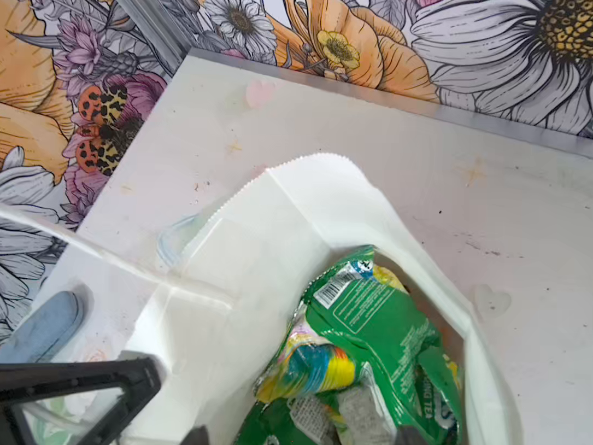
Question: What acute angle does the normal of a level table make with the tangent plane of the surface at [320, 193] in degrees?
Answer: 5

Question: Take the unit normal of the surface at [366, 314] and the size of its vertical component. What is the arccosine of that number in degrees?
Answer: 15

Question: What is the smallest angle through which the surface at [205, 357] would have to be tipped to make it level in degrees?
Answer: 78

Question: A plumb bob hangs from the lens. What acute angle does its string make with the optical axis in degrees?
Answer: 31

